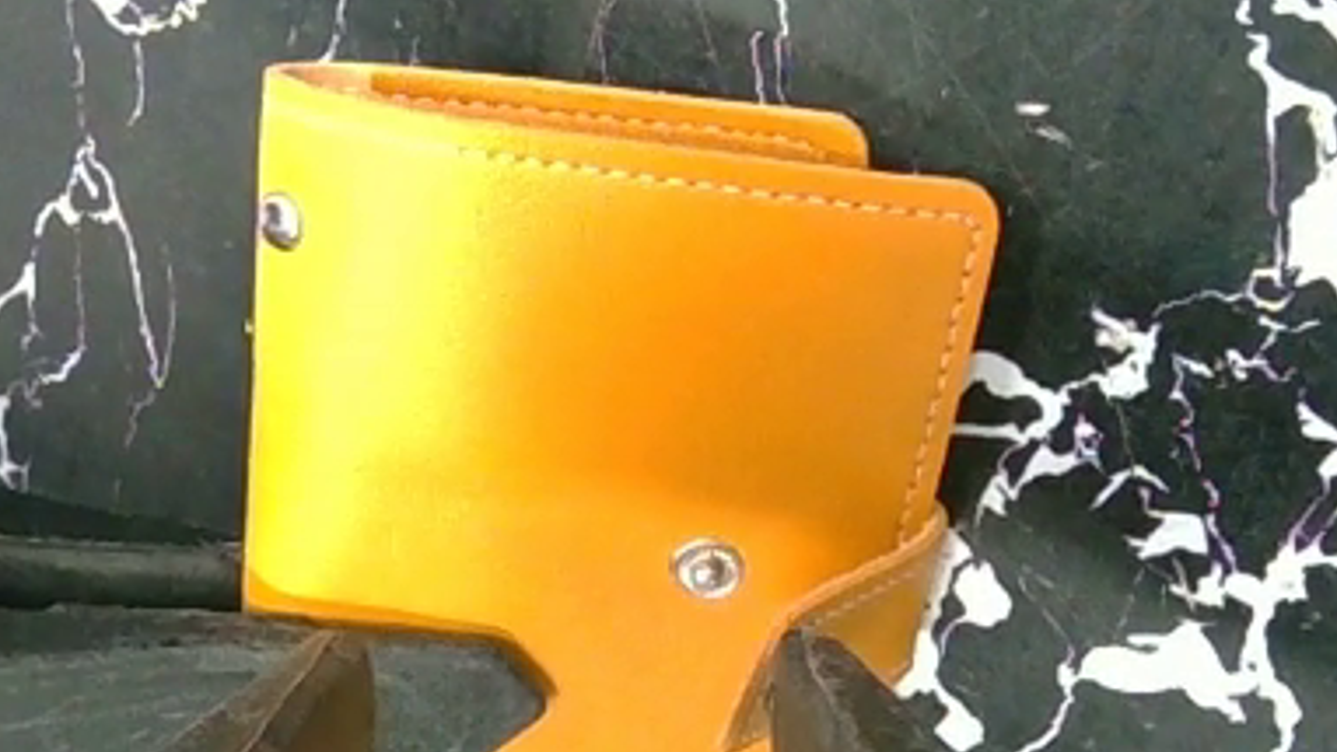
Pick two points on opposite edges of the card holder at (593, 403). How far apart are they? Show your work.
Actual size ≈ 8.4 cm
Edges: (246, 450), (943, 517)
Apparent size = √((943 - 246)² + (517 - 450)²) = 700 px
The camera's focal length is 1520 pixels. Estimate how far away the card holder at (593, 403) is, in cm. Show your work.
Distance from the camera = focal length × actual size / apparent size = 1520 × 8.4 / 700 = 18.2 cm
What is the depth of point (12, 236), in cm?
26.0
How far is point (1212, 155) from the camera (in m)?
0.155
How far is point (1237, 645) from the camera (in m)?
0.173
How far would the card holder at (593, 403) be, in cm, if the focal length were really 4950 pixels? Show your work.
Distance from the camera = focal length × actual size / apparent size = 4950 × 8.4 / 700 = 59.4 cm
